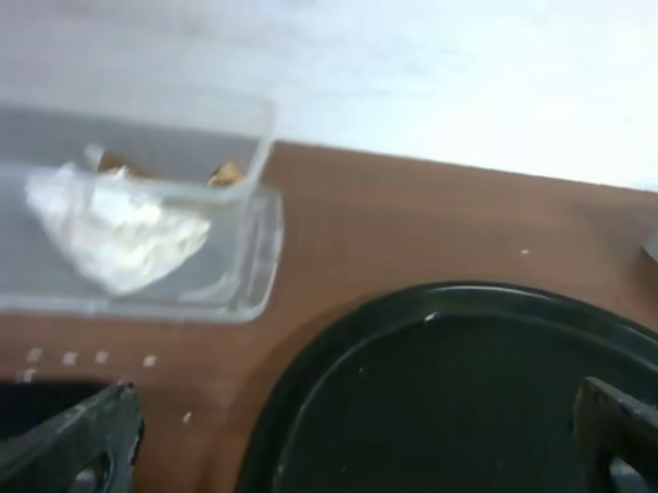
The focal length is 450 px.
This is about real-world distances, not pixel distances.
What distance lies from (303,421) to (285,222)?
0.22m

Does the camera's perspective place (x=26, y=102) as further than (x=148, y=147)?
Yes

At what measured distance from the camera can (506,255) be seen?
0.44 m

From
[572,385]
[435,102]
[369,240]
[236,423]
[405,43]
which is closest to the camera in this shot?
[236,423]

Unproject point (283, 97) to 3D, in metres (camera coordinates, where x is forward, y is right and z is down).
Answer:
(0.568, -0.057, -0.188)

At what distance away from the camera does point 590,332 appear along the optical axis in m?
0.35

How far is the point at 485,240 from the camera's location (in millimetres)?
456

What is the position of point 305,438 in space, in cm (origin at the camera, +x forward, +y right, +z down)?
(24.8, -1.3, 10.7)

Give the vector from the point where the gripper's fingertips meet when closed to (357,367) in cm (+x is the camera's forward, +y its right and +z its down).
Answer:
(19.9, 1.3, 4.6)

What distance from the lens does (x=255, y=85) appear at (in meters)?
0.56

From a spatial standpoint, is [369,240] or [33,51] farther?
[33,51]

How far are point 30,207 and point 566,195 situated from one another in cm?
58.8

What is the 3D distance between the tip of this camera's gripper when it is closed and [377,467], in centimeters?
17.0

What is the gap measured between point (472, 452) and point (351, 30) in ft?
1.52

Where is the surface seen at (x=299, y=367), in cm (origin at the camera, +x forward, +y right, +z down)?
(27.1, -1.7, 7.3)

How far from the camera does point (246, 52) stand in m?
0.54

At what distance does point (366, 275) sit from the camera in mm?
383

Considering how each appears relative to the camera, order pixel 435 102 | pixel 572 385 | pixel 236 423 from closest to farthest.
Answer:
1. pixel 236 423
2. pixel 572 385
3. pixel 435 102

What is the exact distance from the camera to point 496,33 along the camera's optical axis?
0.52 metres

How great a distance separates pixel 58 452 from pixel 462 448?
23.5cm

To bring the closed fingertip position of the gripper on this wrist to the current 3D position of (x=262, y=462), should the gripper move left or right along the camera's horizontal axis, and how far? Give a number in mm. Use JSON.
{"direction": "left", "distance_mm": 39}

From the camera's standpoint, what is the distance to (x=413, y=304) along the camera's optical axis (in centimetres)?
33.6

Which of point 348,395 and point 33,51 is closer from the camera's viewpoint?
point 348,395

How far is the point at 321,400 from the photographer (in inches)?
10.61

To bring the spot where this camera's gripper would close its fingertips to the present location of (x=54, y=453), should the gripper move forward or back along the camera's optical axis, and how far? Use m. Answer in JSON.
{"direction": "back", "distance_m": 0.022}

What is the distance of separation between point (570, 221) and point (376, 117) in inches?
10.85

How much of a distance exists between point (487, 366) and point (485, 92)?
0.39m
